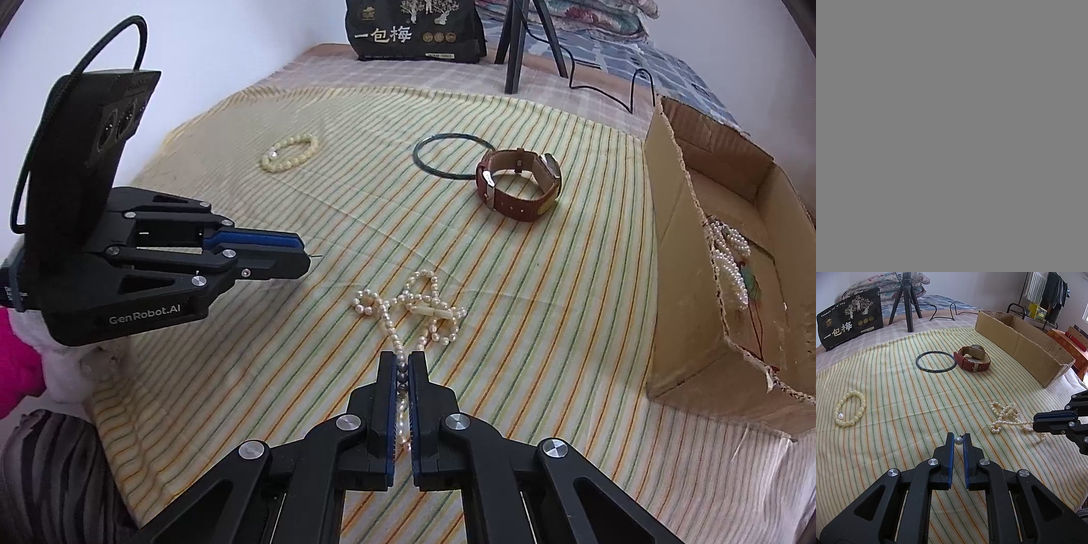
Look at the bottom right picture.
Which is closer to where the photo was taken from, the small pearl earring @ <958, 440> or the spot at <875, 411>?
The small pearl earring @ <958, 440>

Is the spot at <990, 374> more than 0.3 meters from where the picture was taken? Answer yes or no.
No

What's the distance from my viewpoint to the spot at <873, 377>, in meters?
0.175 meters

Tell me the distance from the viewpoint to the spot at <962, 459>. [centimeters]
12.4 centimeters

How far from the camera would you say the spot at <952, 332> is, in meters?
0.281 meters

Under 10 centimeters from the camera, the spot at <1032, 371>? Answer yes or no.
No

